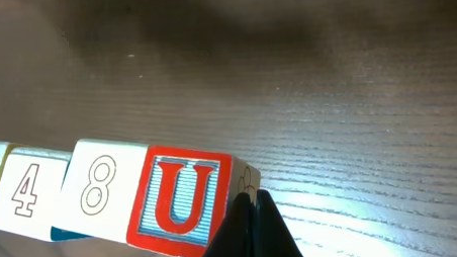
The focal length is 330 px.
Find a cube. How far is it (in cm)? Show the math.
Pixel: (192, 180)
Opposite edges: (180, 256), (206, 151)
Span in pixels = √((206 − 180)² + (256 − 151)²) = 108 px
True span ≈ 2.9 cm
Depth = focal length × true span / span in pixels = 330 × 2.9 / 108 = 8.9 cm
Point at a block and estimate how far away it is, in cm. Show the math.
Pixel: (107, 162)
Opposite edges: (89, 234), (110, 142)
Span in pixels = √((110 − 89)² + (234 − 142)²) = 94 px
True span ≈ 2.8 cm
Depth = focal length × true span / span in pixels = 330 × 2.8 / 94 = 9.8 cm
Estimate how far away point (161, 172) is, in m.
0.098
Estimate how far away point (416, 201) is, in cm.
17.2
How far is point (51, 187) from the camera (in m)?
0.111
